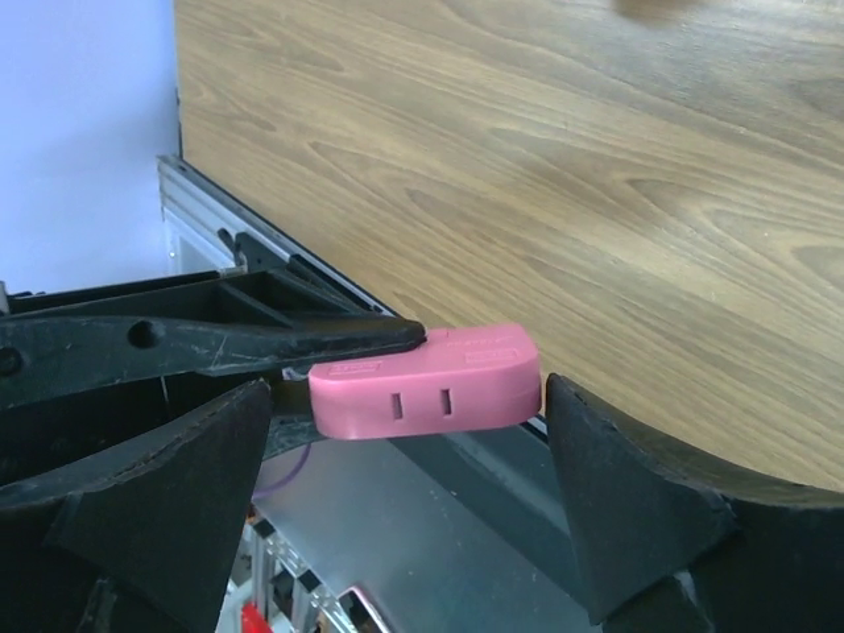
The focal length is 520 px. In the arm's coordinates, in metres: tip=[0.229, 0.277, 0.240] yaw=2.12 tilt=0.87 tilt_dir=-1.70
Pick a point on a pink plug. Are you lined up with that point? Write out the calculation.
Pink plug: pixel (470, 379)
Where the gripper would land if lowered vertically: (406, 387)
Offset right in the image ≈ 0.020 m
Offset up in the image ≈ 0.008 m
Image right, in the arm's axes = (cos(yaw), sin(yaw)) = (cos(2.12), sin(2.12)) = (-0.522, 0.853)
Image up, in the arm's axes = (-sin(yaw), cos(yaw)) = (-0.853, -0.522)
Move = offset right × image right + offset up × image up = 0.020 × (-0.522, 0.853) + 0.008 × (-0.853, -0.522) = (-0.017, 0.013) m
New position = tip + move = (0.229, 0.277) + (-0.017, 0.013) = (0.212, 0.290) m
Length of the move = √((-0.017)² + 0.013²) = 0.021 m
Lined up (within 0.02 m)? 0.021 ≥ 0.02, so no
